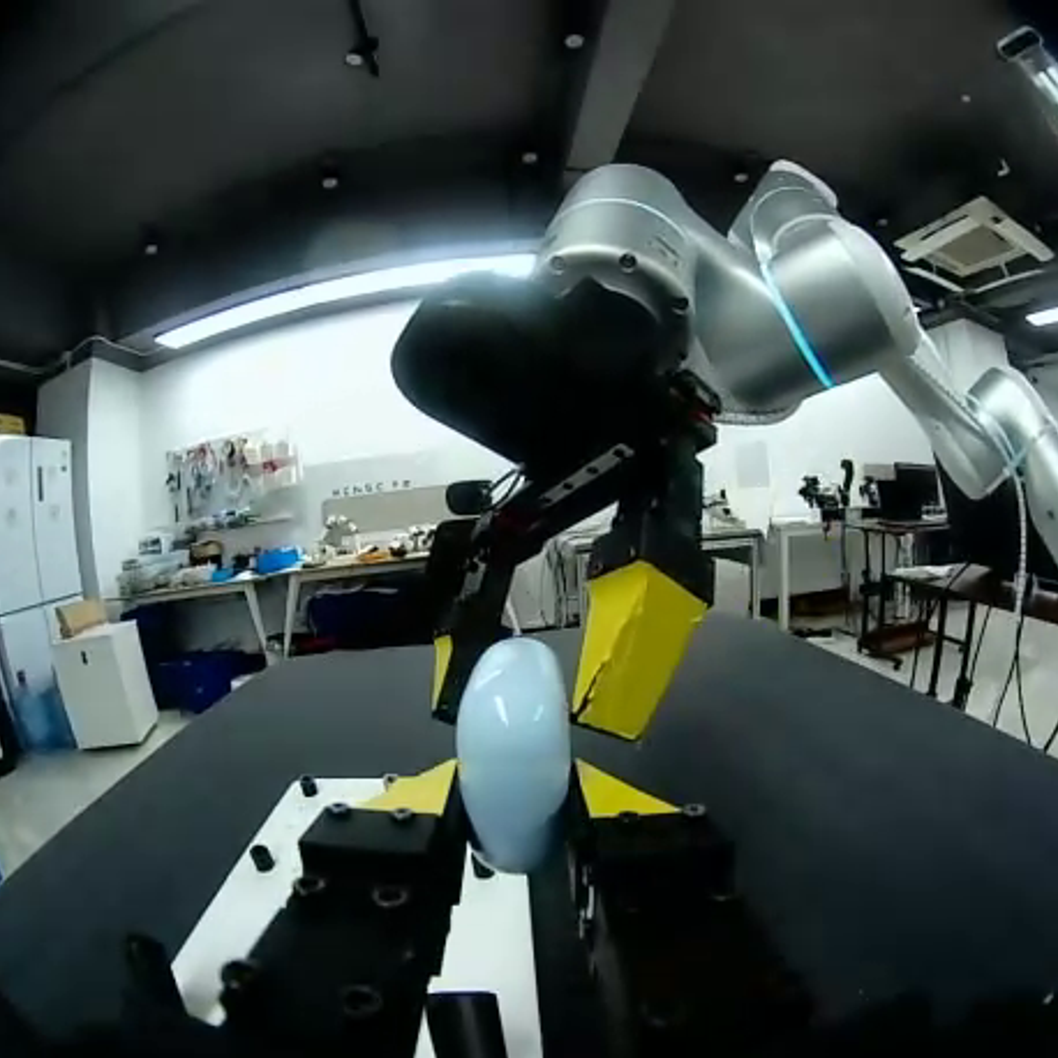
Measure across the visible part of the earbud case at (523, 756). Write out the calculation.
Real size ~ 2.4 cm
Opposite edges: (458, 756), (571, 756)
Apparent size = 571 - 458 = 113 px
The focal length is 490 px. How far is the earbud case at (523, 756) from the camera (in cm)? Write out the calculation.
Distance from the camera = focal length * real size / apparent size = 490 * 2.4 / 113 = 10.4 cm
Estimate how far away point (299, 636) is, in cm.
267.5
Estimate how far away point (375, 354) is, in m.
2.899
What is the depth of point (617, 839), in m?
0.076
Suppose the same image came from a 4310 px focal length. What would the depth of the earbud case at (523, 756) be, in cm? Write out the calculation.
Distance from the camera = focal length * real size / apparent size = 4310 * 2.4 / 113 = 91.5 cm
